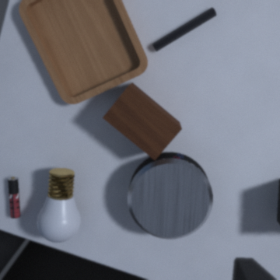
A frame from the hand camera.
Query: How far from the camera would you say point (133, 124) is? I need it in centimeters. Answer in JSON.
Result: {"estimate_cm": 33.9}
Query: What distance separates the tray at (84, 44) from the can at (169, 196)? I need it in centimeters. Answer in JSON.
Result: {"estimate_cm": 17.1}
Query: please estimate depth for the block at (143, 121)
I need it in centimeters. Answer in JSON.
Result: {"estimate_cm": 33.8}
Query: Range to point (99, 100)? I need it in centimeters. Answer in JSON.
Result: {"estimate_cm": 37.7}
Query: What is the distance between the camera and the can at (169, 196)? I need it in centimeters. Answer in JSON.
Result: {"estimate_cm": 35.8}
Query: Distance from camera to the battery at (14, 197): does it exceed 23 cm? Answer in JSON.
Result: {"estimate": true}
